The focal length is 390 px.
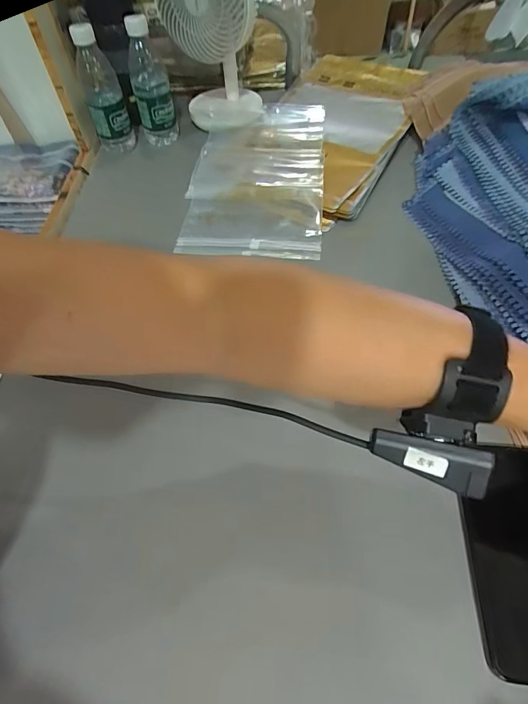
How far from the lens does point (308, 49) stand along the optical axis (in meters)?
0.94

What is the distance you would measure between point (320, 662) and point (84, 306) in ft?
0.96

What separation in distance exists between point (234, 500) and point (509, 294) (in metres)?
0.34

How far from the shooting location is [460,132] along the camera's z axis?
55.0cm

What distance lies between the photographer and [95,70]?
1.974 feet

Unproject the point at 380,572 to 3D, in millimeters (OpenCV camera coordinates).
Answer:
(93, 175, 314)

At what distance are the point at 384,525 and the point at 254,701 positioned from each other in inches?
6.16

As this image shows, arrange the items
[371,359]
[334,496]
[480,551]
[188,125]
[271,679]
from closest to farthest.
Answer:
[371,359] → [271,679] → [334,496] → [480,551] → [188,125]

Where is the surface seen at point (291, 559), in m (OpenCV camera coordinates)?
(0.022, 0.168, 0.322)

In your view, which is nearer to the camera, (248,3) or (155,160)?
(248,3)

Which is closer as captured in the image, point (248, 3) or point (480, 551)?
point (480, 551)

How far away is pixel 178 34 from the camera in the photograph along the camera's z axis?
604 millimetres

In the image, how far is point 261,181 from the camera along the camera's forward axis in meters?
0.58

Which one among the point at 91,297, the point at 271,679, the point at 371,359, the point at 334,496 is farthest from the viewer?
the point at 334,496

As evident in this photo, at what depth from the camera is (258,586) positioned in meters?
0.31

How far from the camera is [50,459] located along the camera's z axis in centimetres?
37.2

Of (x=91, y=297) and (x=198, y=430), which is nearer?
(x=91, y=297)

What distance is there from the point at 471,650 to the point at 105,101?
2.681 ft

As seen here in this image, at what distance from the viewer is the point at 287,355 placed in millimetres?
221

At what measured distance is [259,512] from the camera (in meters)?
0.34

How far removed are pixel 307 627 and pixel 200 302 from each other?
0.26 meters

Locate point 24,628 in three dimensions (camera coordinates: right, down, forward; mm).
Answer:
(-181, 209, 300)

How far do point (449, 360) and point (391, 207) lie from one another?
15.95 inches
